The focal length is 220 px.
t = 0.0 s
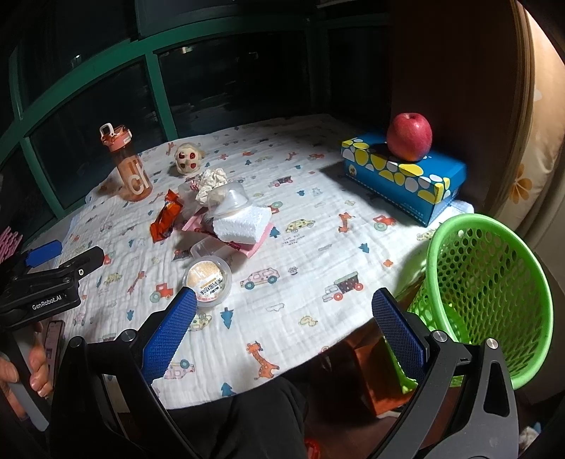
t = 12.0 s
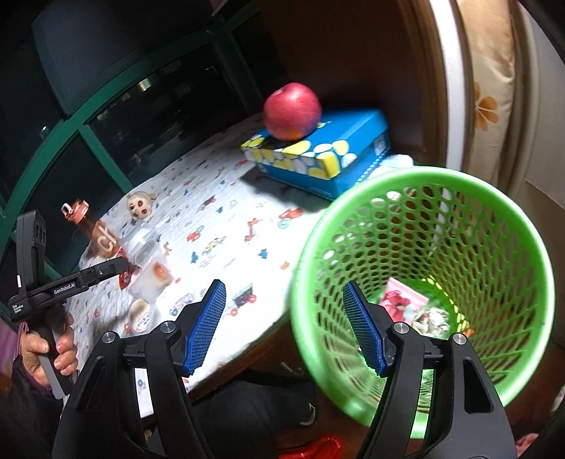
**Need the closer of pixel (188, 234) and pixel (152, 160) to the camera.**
Closer: pixel (188, 234)

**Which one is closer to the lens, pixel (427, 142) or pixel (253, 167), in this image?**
Pixel (427, 142) is closest.

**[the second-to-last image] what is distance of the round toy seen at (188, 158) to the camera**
About 52.3 cm.

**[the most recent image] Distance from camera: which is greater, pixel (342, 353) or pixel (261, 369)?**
Looks like pixel (261, 369).

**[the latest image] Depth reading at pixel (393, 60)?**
Somewhere near 20.1 cm.

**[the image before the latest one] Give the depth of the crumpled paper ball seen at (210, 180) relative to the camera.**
The camera is 30.9 cm from the crumpled paper ball seen at (210, 180).

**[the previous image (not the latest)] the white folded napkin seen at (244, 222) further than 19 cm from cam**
Yes

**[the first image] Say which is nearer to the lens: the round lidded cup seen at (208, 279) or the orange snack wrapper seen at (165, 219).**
The round lidded cup is closest.

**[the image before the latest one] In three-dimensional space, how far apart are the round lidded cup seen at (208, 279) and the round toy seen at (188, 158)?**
About 39.3 cm.

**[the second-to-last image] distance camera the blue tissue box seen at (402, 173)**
30.7 cm.

